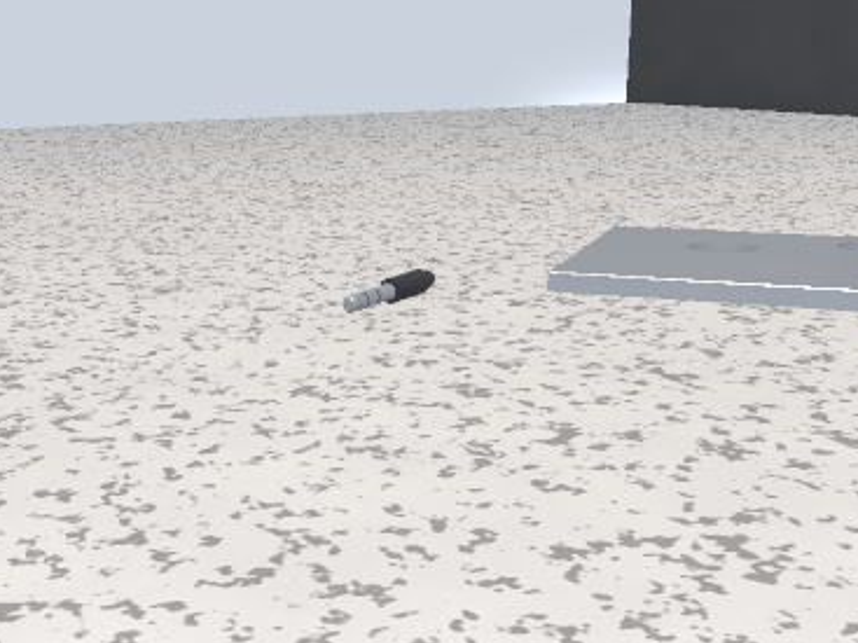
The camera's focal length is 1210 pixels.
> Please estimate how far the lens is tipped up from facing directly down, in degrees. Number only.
77
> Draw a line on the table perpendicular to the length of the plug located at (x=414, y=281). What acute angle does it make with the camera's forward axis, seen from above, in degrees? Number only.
61
